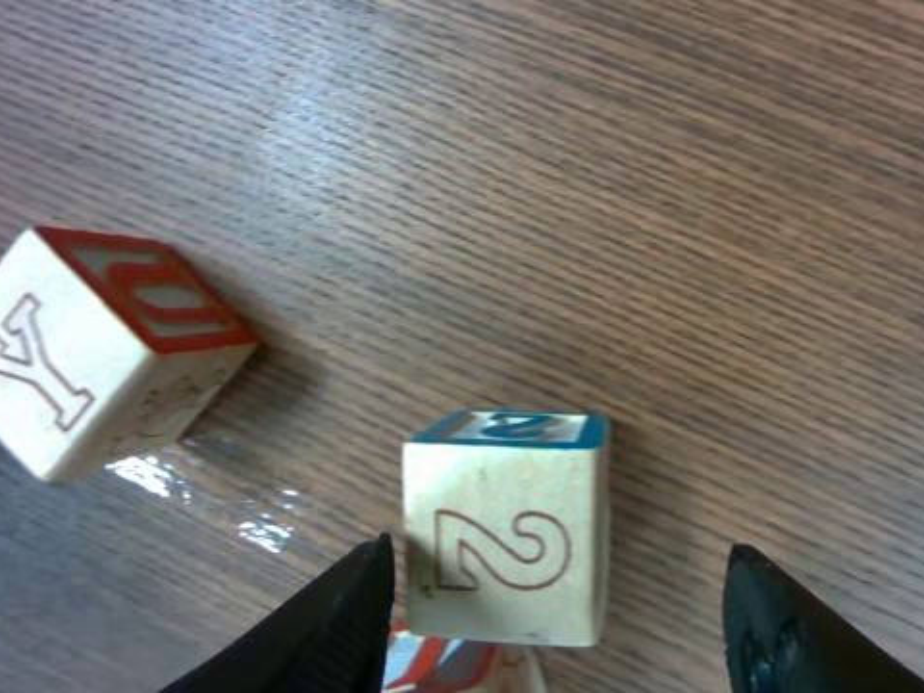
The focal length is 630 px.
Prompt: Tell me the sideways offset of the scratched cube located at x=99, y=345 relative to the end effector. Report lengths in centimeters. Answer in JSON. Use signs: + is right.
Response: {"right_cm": -7.2}

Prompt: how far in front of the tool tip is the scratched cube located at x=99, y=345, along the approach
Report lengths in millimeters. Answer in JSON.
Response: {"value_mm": 16}

